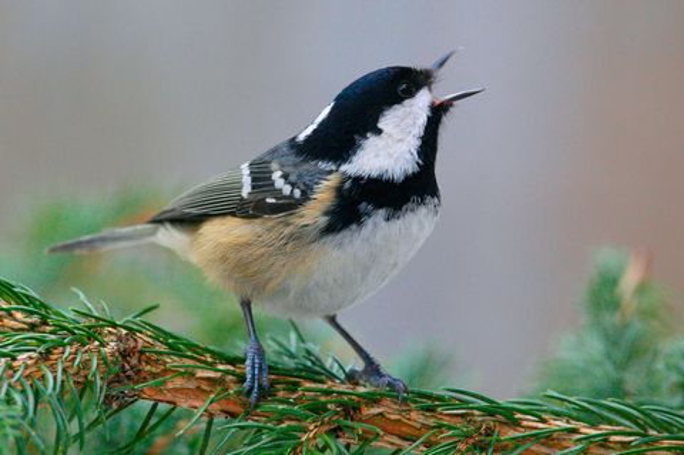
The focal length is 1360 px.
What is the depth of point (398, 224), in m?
0.302
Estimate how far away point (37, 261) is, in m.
0.324
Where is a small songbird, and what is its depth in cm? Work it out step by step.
Location: (314, 211)
Edges: (49, 250), (476, 91)
Size in the image = sqrt((476 - 49)**2 + (250 - 91)**2) = 456 px
Actual size ~ 10.5 cm
Distance = focal length * actual size / size in the image = 1360 * 10.5 / 456 = 31.3 cm
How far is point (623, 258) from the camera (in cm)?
31.5
